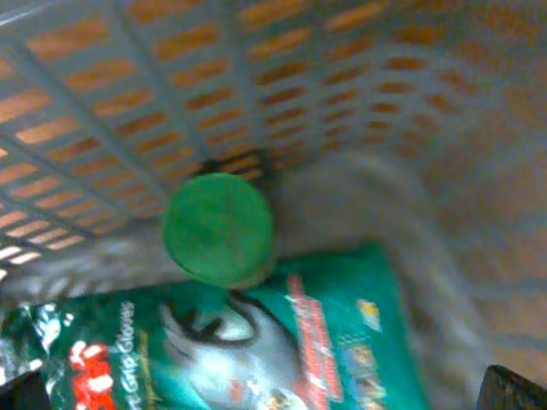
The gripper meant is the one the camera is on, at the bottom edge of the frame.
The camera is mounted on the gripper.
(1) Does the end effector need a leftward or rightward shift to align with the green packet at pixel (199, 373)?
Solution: left
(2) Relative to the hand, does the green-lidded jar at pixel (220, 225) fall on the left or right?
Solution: left
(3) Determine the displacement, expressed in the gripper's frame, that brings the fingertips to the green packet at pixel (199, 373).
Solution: left: 4.6 cm, down: 14.0 cm, forward: 15.7 cm
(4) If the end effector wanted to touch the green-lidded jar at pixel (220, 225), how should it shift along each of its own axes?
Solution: left: 2.8 cm, down: 3.2 cm, forward: 16.4 cm
